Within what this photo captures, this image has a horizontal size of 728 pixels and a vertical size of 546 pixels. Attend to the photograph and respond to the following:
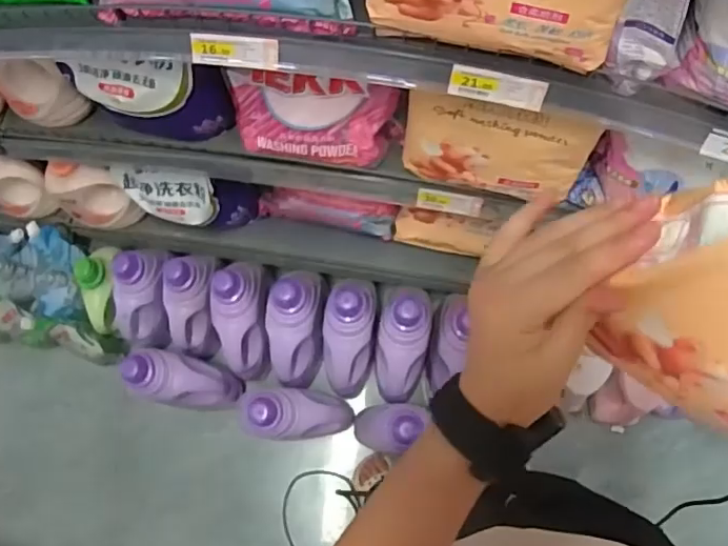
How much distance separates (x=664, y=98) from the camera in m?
0.593

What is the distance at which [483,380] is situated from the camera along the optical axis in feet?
1.026

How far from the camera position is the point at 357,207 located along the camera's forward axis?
46.94 inches

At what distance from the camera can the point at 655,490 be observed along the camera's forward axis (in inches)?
53.05

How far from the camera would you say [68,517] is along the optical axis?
137.5cm

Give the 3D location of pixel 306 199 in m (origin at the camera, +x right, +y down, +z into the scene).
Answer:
(-0.111, -0.139, 1.227)

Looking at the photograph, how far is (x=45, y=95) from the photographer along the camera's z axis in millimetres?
925

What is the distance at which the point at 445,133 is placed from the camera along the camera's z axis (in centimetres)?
80.3

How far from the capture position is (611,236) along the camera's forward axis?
0.276 m

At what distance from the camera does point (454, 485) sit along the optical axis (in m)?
0.317
